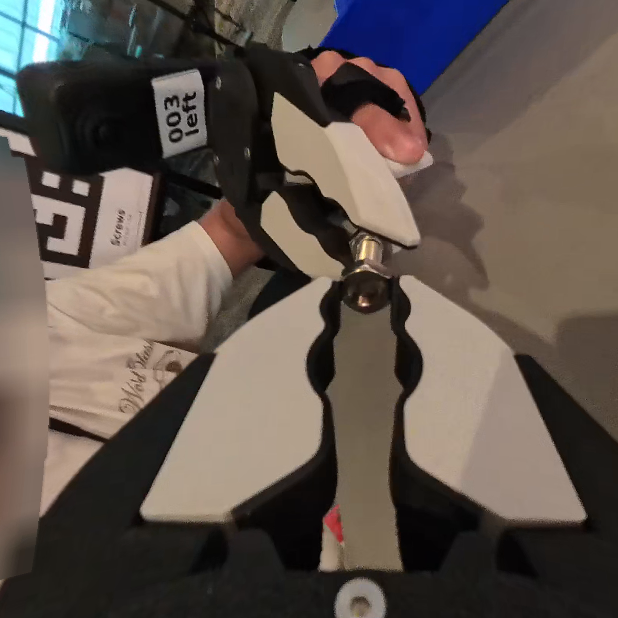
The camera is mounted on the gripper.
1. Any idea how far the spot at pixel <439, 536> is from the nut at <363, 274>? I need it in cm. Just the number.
8.5
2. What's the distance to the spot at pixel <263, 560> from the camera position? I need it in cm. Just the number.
5.8
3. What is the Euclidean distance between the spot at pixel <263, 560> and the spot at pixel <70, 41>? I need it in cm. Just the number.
531.4
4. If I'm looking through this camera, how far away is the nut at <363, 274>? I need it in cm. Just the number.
13.7
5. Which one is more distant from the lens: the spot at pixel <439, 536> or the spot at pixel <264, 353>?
spot at pixel <264, 353>
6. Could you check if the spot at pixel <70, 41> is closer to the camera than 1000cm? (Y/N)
Y
